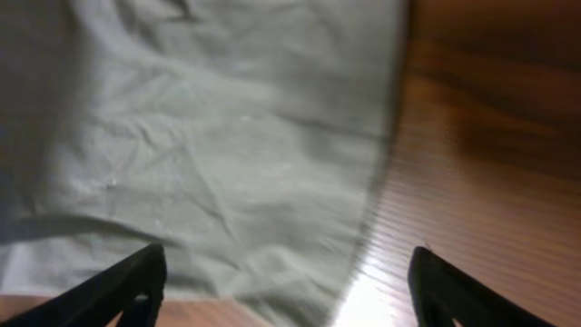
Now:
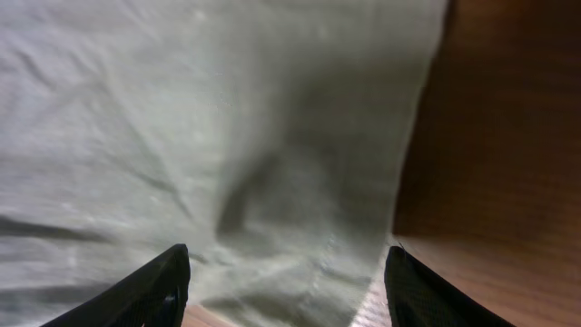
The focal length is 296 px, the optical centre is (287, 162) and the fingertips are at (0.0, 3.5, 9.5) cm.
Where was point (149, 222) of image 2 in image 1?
[205, 238]
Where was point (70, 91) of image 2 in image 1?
[165, 151]
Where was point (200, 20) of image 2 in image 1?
[245, 120]
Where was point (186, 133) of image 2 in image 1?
[233, 184]
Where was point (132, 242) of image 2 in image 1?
[193, 249]
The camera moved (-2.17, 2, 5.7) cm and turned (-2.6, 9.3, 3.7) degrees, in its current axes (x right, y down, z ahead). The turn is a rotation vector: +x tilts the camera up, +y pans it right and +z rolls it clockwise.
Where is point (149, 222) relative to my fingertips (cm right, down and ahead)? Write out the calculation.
Same point in image 1: (205, 238)
Lens distortion: small
With the camera's turn undone = (205, 238) rotated by (2.6, -9.3, -3.7) degrees = (157, 235)
Disparity in y = 235 - 222 = 13 px
Pixels from centre = 235 - 162 = 73 px
Depth = (focal length * move down - pixels from centre * move ahead) / disparity = (296 * 2 - 73 * 5.7) / 13 = (592 - 416.1) / 13 = 175.9 / 13 = 13.5 cm
Right of the camera = (x - centre x) * depth / focal length = (149 - 287) * 13.5 / 296 = -6.3 cm
Down from the camera = (y - centre y) * depth / focal length = (222 - 162) * 13.5 / 296 = 2.7 cm
From the fingertips = (right, down, depth) - fingertips = (-6.3, 2.7, 13.5) - (0.0, 3.5, 9.5) = (-6.3, -0.8, 4.0) cm
Between the fingers? no
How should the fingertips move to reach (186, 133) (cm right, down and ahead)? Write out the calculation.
Same point in image 1: (233, 184)
Lens distortion: small
With the camera's turn undone = (233, 184) rotated by (2.6, -9.3, -3.7) degrees = (183, 176)
Disparity in y = 176 - 133 = 43 px
Pixels from centre = 176 - 162 = 14 px
Depth = (focal length * move down - pixels from centre * move ahead) / disparity = (296 * 2 - 14 * 5.7) / 43 = (592 - 79.8) / 43 = 512.2 / 43 = 11.9 cm
Right of the camera = (x - centre x) * depth / focal length = (186 - 287) * 11.9 / 296 = -4.1 cm
Down from the camera = (y - centre y) * depth / focal length = (133 - 162) * 11.9 / 296 = -1.2 cm
From the fingertips = (right, down, depth) - fingertips = (-4.1, -1.2, 11.9) - (0.0, 3.5, 9.5) = (-4.1, -4.7, 2.4) cm
Between the fingers? no
